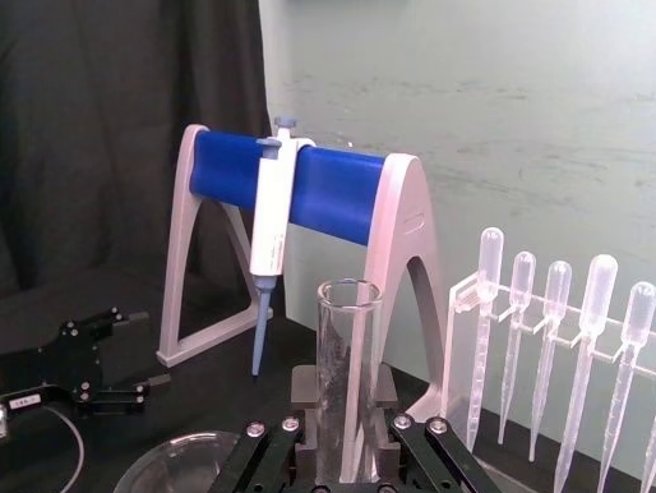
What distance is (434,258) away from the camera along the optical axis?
1.398 feet

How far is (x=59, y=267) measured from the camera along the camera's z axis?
816 millimetres

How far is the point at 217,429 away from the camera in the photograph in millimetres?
510

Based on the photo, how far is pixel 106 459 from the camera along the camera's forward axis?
469 mm

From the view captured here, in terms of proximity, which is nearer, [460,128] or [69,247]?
[460,128]

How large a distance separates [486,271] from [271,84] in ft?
2.36

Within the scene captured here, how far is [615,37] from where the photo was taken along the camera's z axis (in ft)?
1.94

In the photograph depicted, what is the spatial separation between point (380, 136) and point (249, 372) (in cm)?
46.0

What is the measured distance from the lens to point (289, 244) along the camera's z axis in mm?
1088

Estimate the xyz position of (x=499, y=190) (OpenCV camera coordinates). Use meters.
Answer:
(0.253, -0.083, 0.751)

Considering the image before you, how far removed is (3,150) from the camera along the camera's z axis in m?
0.70

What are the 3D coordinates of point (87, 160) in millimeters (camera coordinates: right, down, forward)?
(-392, -140, 791)

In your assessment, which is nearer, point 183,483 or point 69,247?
point 183,483

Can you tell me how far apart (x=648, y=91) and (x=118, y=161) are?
2.512 ft

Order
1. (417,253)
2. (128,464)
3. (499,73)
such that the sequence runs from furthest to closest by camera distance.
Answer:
(499,73) > (128,464) > (417,253)

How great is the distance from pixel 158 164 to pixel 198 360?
41.2 centimetres

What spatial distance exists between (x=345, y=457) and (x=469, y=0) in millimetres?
694

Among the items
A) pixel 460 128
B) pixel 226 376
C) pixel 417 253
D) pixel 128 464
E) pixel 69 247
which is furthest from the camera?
pixel 69 247

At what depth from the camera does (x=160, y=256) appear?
2.946 feet

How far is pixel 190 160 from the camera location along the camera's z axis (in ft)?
1.80

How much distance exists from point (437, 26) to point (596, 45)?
216mm

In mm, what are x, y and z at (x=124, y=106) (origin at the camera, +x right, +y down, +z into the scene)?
(-336, -231, 803)

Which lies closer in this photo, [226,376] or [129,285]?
[226,376]
